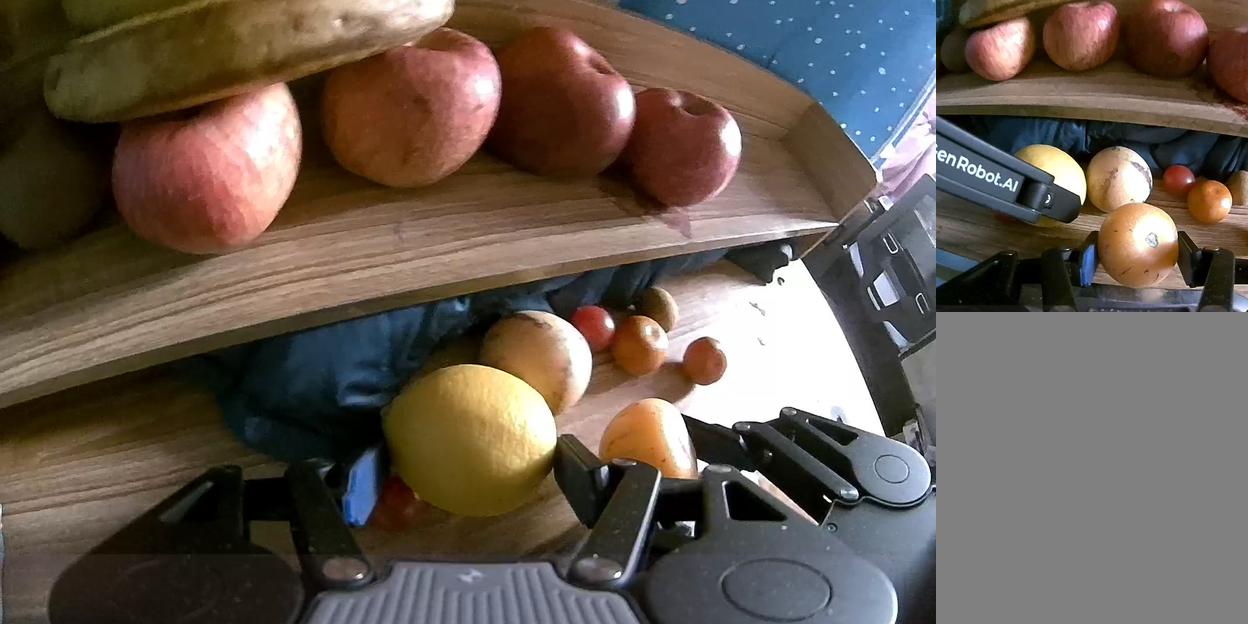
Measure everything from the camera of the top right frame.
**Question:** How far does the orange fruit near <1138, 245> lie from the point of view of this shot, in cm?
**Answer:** Looks like 11.5 cm.

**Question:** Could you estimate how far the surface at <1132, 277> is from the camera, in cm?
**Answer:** That's 11.5 cm.

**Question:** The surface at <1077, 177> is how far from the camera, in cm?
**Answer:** It's about 17.5 cm away.

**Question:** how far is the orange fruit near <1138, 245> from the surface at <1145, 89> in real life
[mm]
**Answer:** The distance is about 116 mm.

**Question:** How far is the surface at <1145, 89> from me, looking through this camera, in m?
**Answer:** Approximately 0.184 m.

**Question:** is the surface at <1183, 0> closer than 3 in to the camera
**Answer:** No

